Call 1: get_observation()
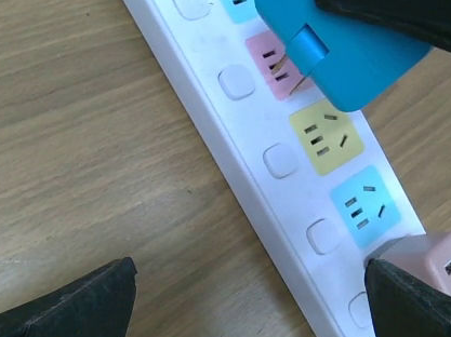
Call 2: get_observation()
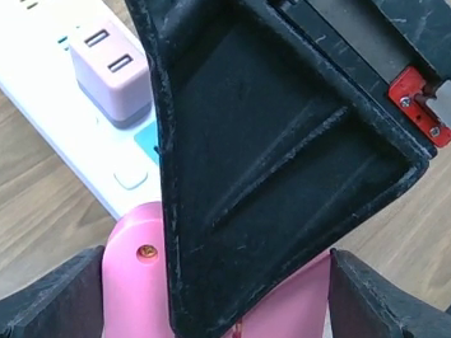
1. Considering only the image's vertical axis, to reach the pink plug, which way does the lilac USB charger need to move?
Down
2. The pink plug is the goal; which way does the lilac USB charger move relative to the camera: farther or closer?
Closer
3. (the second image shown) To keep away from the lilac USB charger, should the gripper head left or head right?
Right
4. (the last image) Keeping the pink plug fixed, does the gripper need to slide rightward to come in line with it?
No
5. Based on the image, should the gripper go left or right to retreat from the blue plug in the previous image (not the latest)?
Left
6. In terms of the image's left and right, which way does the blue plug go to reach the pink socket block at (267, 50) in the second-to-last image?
Left
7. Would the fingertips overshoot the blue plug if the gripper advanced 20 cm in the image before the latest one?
Yes
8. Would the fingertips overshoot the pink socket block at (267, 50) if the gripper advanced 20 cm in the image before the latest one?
Yes
